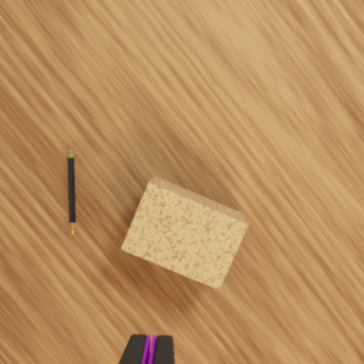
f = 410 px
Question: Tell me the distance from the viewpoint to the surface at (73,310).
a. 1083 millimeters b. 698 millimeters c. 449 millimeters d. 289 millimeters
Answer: c.

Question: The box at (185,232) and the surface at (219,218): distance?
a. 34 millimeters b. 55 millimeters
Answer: a.

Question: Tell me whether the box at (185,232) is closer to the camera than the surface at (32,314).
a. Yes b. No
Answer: a.

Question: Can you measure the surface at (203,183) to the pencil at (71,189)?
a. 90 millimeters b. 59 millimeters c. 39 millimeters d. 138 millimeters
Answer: d.

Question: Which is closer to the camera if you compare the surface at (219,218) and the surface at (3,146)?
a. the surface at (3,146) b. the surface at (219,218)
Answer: b.

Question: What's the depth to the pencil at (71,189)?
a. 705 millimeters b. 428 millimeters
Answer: b.

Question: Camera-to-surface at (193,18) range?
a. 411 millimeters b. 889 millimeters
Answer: a.

